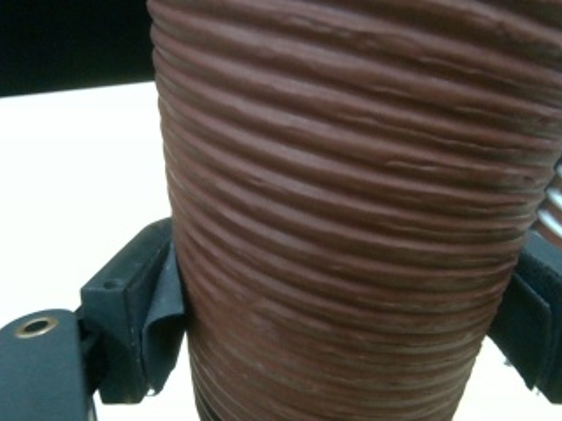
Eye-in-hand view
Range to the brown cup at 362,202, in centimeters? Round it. Maybe 4 cm.
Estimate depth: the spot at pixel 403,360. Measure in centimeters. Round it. The camera is 6 cm from the spot at pixel 403,360.
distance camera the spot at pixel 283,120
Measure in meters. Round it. Close to 0.04 m.
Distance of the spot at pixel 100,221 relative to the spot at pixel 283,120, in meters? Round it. My estimate is 0.27 m.
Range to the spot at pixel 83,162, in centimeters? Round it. Approximately 35 cm.
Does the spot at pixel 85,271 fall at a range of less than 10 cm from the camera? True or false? false
